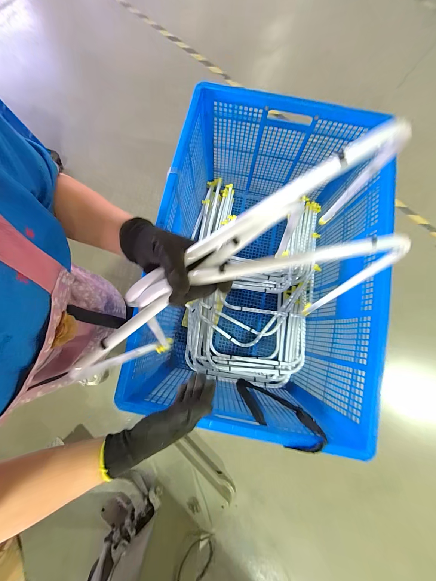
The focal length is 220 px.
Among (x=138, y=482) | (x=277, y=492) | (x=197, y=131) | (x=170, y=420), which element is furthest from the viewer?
(x=277, y=492)

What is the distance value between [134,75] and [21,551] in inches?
122.39

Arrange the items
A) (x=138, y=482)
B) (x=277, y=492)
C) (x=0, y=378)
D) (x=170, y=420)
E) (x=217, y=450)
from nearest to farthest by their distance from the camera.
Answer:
(x=0, y=378), (x=170, y=420), (x=138, y=482), (x=277, y=492), (x=217, y=450)

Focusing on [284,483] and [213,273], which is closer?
[213,273]

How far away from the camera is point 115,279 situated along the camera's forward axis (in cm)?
126.9

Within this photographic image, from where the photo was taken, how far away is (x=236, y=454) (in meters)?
1.433

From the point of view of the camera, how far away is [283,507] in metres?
1.212

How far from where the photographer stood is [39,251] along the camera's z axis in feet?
0.763

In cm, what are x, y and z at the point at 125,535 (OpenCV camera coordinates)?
(-39.4, 104.6, 95.5)

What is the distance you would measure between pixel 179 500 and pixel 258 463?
21.94 inches

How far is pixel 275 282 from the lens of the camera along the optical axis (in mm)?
1103

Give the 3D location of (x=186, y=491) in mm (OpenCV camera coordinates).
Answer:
(-154, 984, 1094)

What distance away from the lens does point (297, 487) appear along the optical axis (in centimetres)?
132.6

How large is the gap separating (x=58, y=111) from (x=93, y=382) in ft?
6.600

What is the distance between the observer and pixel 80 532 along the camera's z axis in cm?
117.4

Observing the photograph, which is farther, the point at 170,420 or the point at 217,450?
the point at 217,450

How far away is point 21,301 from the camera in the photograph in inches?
8.60

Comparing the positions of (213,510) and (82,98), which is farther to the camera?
(82,98)

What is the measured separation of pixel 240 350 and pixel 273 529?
3.060ft

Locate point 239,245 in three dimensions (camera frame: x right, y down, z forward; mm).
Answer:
(27, -55, 272)

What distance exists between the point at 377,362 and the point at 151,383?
73.3 centimetres

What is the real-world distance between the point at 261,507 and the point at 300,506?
22.3cm

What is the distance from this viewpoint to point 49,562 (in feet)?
3.727
